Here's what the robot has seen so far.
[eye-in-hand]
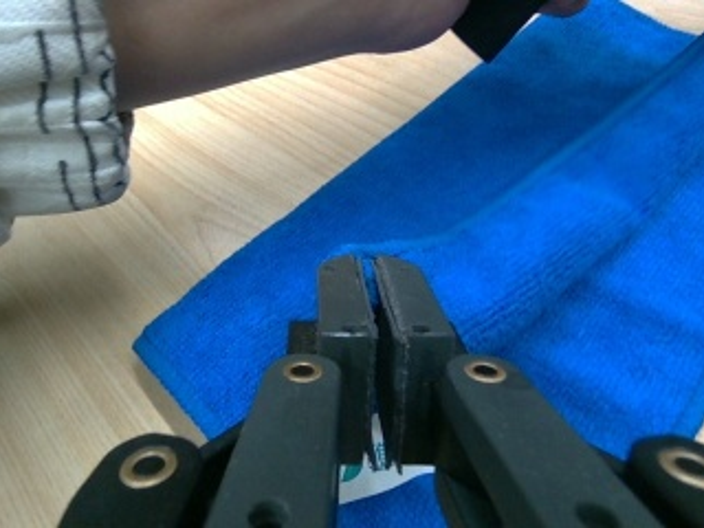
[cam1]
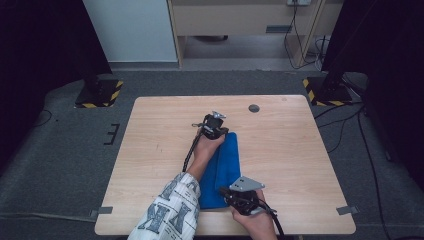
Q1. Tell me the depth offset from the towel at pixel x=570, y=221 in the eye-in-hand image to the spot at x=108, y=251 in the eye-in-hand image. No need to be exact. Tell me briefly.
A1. 4 cm farther.

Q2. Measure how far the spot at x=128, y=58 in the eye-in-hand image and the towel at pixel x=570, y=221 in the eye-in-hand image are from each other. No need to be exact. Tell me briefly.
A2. Roughly 15 cm in a straight line.

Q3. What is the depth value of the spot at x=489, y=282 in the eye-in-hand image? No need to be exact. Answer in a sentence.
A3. It's about 14 cm away.

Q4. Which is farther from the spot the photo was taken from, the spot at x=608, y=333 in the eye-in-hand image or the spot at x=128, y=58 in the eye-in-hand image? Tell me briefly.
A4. Looks like the spot at x=608, y=333 in the eye-in-hand image.

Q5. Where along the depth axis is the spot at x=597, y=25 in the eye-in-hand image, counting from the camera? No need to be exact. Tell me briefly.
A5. Looks like 26 cm.

